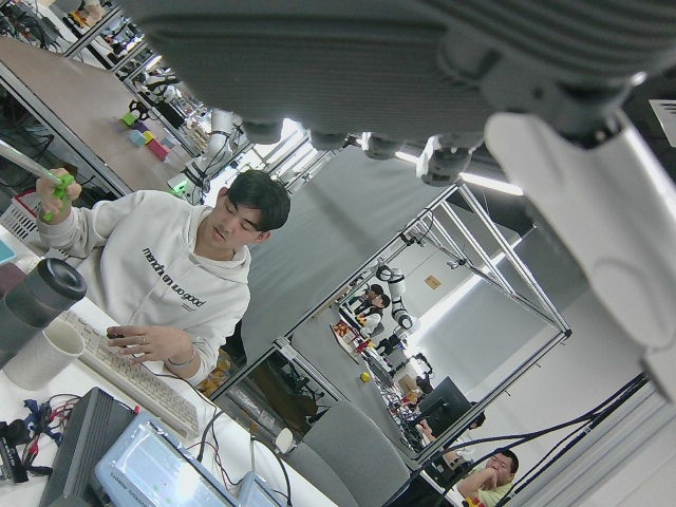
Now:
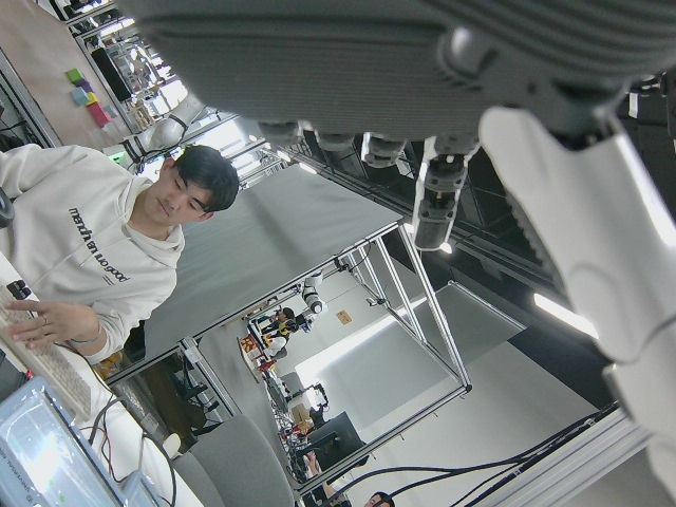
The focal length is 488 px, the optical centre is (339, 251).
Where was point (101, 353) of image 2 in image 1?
[199, 374]
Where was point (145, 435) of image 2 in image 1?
[254, 438]
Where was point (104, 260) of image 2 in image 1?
[180, 289]
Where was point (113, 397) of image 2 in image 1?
[218, 410]
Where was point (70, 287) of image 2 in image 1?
[157, 321]
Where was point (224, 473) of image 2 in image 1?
[338, 457]
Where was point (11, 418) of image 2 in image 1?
[125, 452]
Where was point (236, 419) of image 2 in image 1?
[338, 406]
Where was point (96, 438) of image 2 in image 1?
[206, 453]
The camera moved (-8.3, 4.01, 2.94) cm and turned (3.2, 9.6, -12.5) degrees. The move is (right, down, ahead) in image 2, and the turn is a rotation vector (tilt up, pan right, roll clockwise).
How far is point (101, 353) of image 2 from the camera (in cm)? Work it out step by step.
Match in image 1: (199, 374)
Lens distortion: small
With the camera's turn undone = (199, 374) rotated by (-3.2, -9.6, 12.5) degrees = (74, 367)
Parallax in x = 74 - 101 = -27 px
Pixels from centre = 74 - 339 = -265 px
Depth = (focal length * move right - pixels from centre * move ahead) / parallax = (488 * (-8.3) - (-265) * 2.94) / (-27) = (-4050.4 - (-779.1)) / (-27) = -3271.3 / (-27) = 121.2 cm
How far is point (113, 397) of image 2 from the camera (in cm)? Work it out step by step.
Match in image 1: (218, 410)
Lens distortion: small
With the camera's turn undone = (218, 410) rotated by (-3.2, -9.6, 12.5) degrees = (85, 410)
Parallax in x = 85 - 113 = -28 px
Pixels from centre = 85 - 339 = -254 px
Depth = (focal length * move right - pixels from centre * move ahead) / parallax = (488 * (-8.3) - (-254) * 2.94) / (-28) = (-4050.4 - (-746.76)) / (-28) = -3303.64 / (-28) = 118.0 cm
